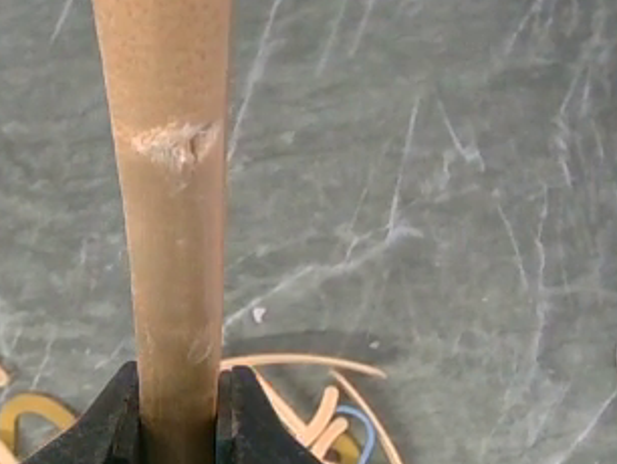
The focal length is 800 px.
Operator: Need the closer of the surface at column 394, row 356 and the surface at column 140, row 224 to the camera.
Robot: the surface at column 140, row 224
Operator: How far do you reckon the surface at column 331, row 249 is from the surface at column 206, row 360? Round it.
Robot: 17 inches
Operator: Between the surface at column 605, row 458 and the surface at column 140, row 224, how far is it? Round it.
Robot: 19 inches
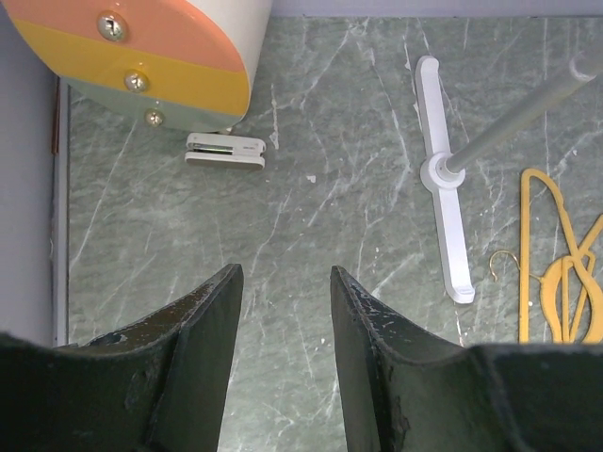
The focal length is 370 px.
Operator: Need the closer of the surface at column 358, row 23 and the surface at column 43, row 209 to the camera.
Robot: the surface at column 43, row 209
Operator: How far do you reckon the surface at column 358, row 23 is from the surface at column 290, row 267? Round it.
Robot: 16 inches
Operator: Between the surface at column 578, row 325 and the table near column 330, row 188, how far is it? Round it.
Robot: 16 inches
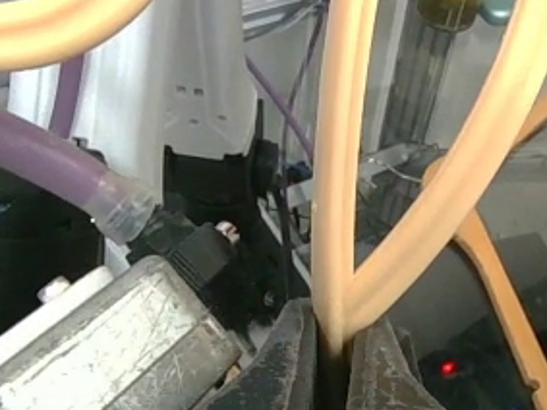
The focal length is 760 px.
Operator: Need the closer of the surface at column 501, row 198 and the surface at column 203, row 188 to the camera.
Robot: the surface at column 203, row 188
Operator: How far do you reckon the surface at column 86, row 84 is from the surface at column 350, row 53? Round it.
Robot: 7 inches
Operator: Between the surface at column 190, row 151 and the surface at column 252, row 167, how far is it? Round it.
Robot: 2 inches
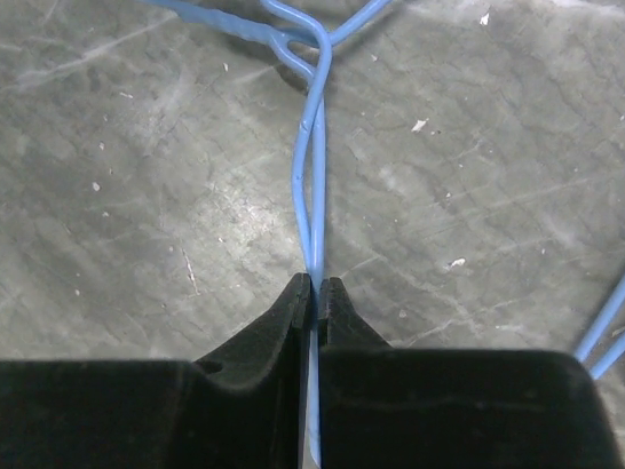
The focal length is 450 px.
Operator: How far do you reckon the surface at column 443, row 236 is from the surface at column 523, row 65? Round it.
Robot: 2 inches
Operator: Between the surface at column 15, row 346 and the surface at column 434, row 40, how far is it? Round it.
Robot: 8 inches
